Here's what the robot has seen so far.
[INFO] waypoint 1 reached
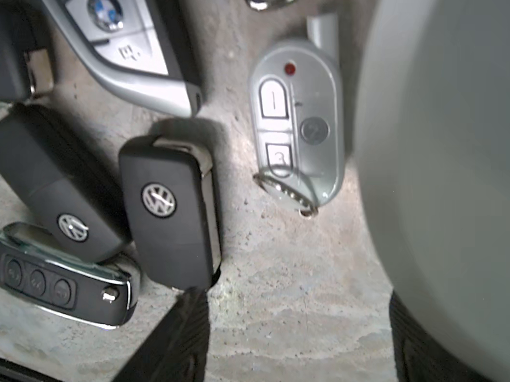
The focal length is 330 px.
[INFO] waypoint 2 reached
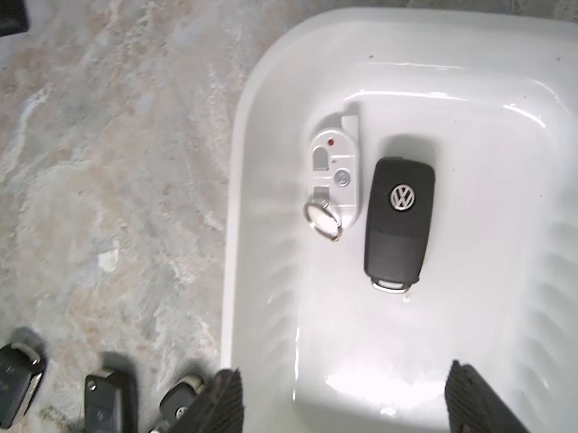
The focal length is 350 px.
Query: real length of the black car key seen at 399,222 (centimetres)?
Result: End to end, the black car key seen at 399,222 spans about 7.0 cm.
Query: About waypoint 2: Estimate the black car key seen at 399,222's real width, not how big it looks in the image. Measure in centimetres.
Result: Edge to edge, the black car key seen at 399,222 spans 3.4 cm.
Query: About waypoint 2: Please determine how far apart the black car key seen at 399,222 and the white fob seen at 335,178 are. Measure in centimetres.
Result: A string stretched from the black car key seen at 399,222 to the white fob seen at 335,178 would measure 4.3 cm.
